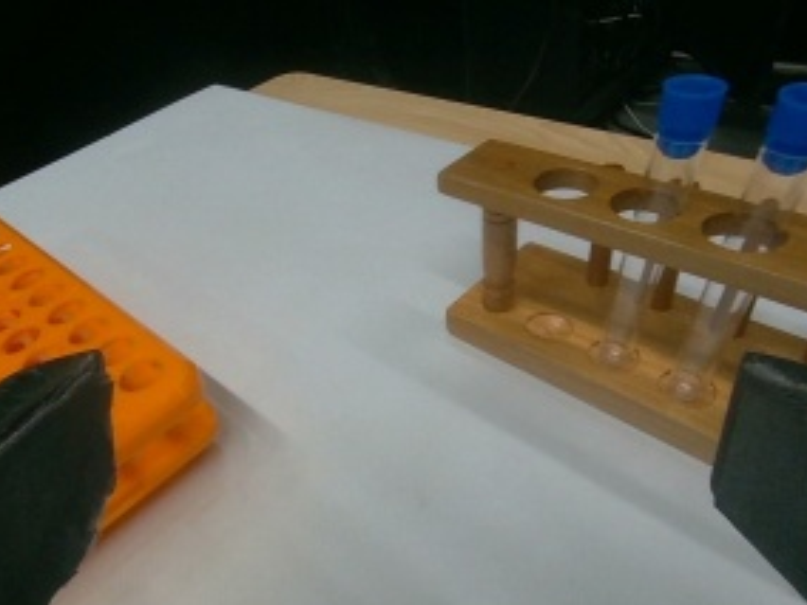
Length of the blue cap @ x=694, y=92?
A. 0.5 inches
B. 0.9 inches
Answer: B
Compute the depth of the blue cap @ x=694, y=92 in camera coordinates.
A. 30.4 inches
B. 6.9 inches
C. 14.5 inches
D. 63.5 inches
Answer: B
